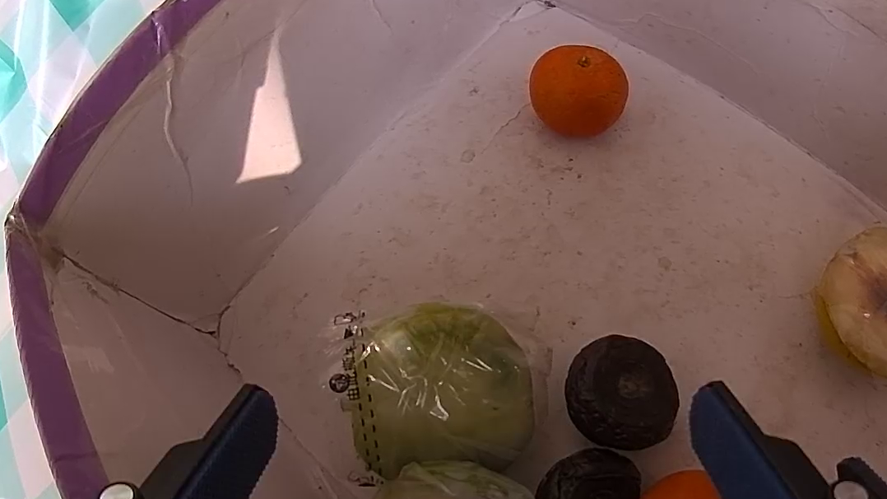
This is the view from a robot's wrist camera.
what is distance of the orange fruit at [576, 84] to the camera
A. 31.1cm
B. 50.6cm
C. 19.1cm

C

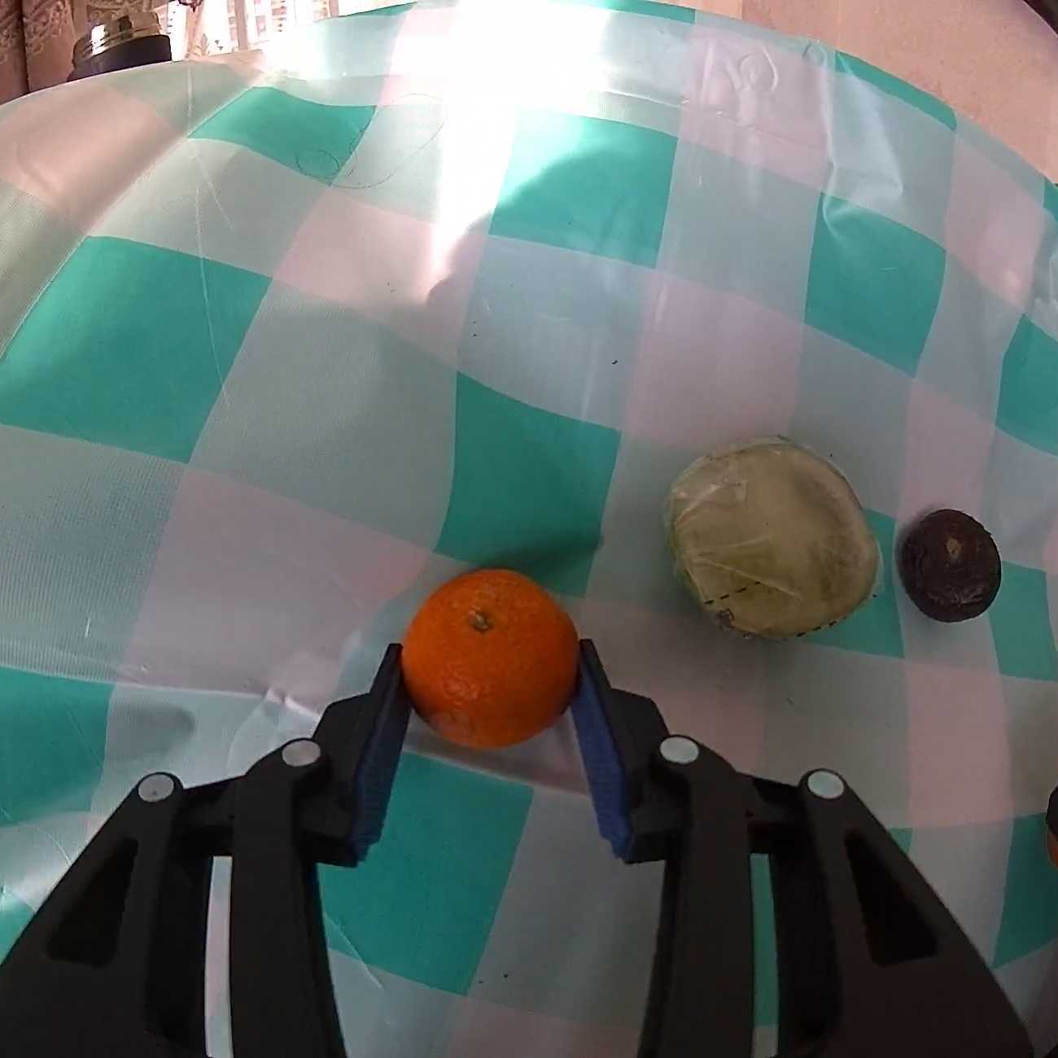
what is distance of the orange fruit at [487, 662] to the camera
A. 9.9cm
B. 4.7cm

A

